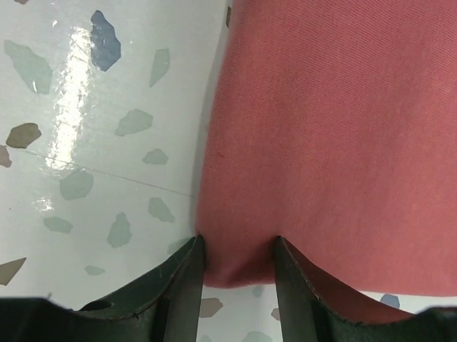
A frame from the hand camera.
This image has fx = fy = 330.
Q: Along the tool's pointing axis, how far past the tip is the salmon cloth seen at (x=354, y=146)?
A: Roughly 3.4 cm.
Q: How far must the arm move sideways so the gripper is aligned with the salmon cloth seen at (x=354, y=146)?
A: About 5.3 cm right, I think.
